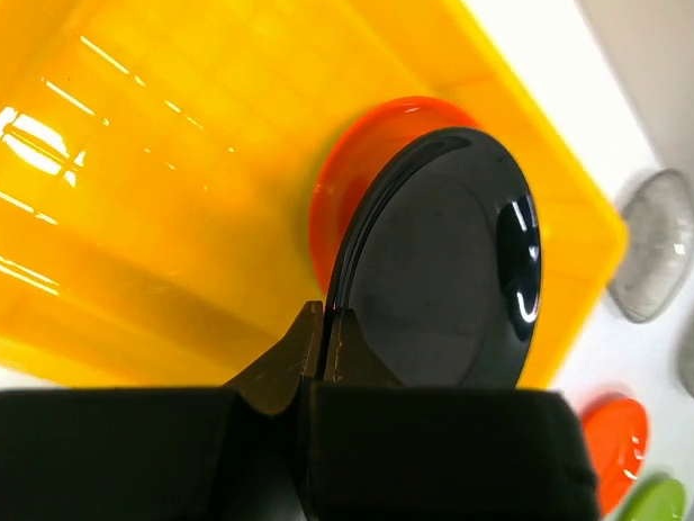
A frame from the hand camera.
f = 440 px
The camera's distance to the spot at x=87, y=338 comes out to 213mm.
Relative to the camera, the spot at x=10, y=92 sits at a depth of 183mm.
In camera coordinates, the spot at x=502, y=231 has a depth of 219mm.
